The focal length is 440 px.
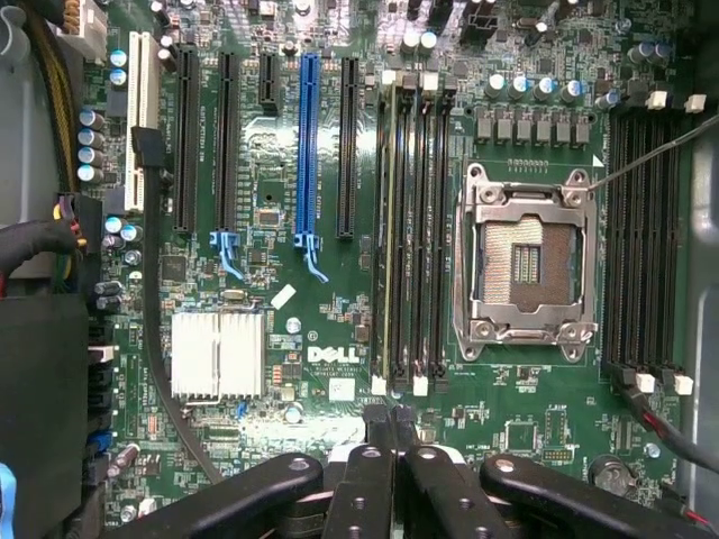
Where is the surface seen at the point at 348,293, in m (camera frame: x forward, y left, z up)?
(0.230, 0.005, -0.010)

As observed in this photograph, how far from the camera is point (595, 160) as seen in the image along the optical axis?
0.773 ft

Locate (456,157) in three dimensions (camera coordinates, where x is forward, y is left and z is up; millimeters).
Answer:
(232, -52, 62)

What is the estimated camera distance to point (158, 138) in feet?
0.685

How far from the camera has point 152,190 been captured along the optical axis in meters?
0.210

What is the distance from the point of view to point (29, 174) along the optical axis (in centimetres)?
19.8

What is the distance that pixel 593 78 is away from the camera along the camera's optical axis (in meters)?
0.236

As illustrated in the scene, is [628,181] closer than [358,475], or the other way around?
[358,475]

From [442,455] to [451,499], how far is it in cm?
2.2

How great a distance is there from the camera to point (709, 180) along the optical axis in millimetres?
234

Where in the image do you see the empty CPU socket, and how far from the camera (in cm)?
(527, 262), 23.2 cm

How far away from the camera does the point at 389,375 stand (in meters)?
0.226

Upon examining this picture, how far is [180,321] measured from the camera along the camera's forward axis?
0.216 metres

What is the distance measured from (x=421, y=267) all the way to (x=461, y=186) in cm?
4.7

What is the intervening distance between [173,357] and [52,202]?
0.314 ft

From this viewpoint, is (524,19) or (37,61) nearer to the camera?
(37,61)

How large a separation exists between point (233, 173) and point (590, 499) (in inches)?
7.91
